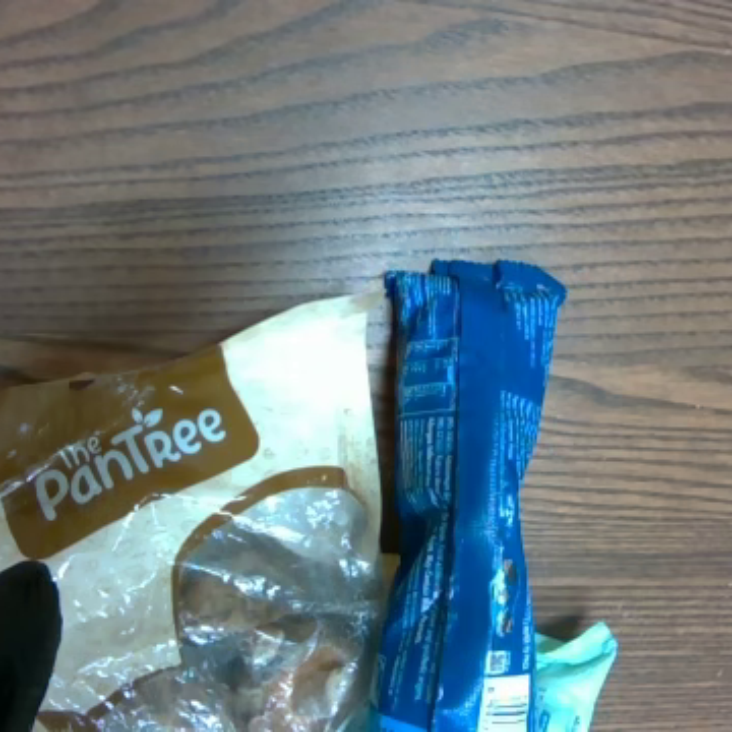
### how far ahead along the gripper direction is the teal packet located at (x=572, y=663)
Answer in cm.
9.4 cm.

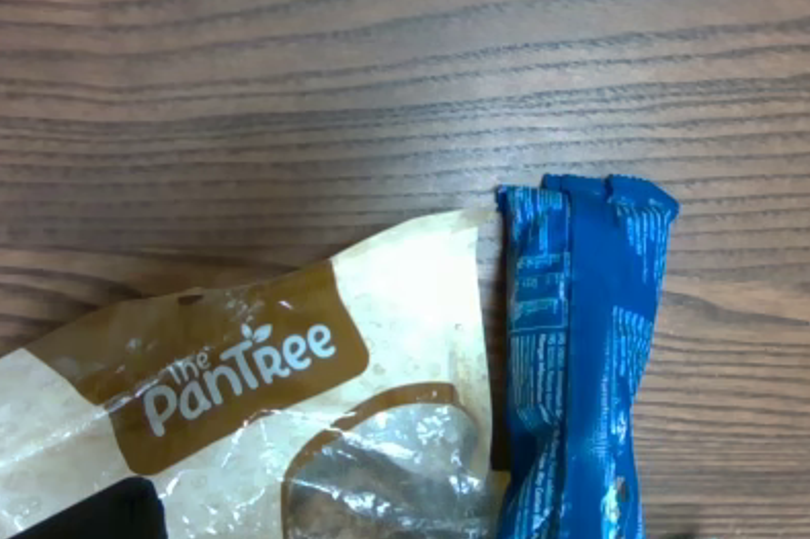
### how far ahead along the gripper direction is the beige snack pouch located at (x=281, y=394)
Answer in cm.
8.2 cm.

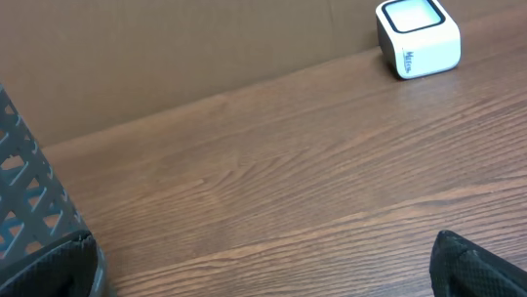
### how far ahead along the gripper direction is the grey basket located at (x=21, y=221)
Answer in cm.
8.3 cm.

